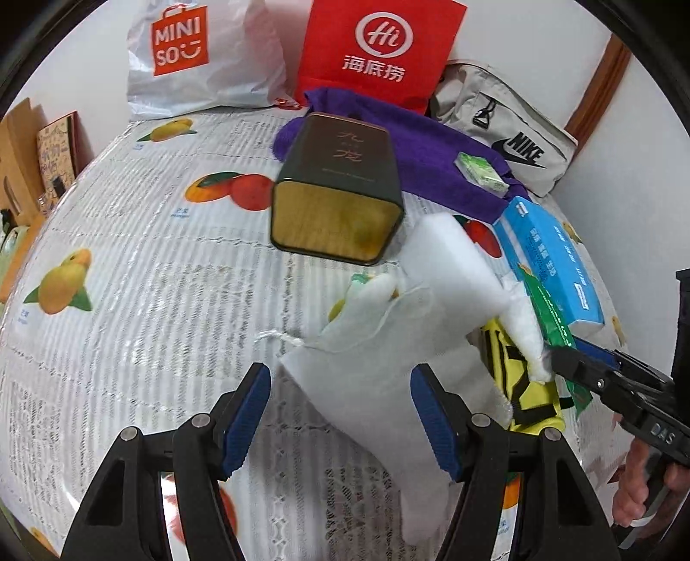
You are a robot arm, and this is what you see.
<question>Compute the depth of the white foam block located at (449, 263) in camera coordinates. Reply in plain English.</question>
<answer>The depth is 15.6 cm.</answer>
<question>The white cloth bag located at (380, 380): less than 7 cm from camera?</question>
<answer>No</answer>
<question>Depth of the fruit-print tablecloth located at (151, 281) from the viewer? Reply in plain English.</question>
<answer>Depth: 14.6 cm.</answer>
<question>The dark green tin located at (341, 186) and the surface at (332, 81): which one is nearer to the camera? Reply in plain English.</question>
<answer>The dark green tin located at (341, 186) is the nearer one.</answer>
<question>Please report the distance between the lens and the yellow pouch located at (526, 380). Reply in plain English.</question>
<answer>Roughly 14.7 cm from the viewpoint.</answer>
